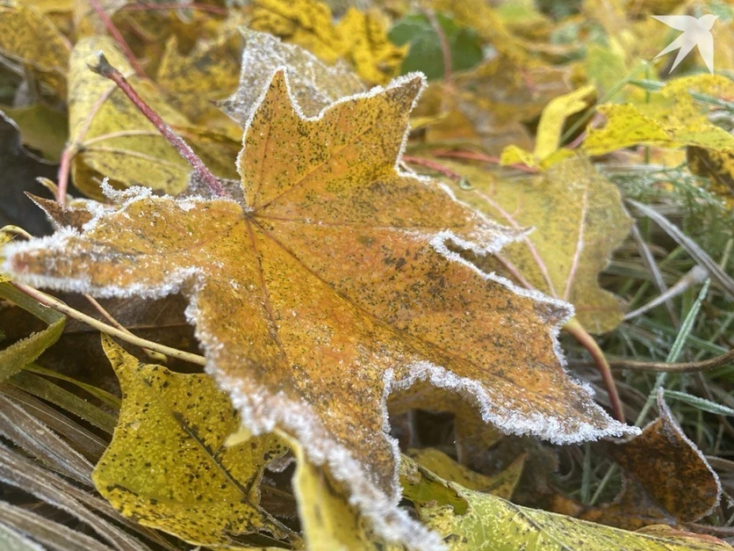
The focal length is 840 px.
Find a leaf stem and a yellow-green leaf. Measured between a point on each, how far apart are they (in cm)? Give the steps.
Leaf stem: at (108, 328), depth ≈ 12.6 cm
Yellow-green leaf: at (560, 234), depth ≈ 17.2 cm
Gap in the image plane ≈ 8.3 cm
Depth gap = 17.2 − 12.6 = 4.6 cm
Straight-line distance = √(gap in the image plane² + depth gap²) = √(8.3² + 4.6²) = 9.5 cm
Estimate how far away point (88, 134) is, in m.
0.168
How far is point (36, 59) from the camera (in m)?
0.184
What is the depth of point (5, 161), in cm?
16.6
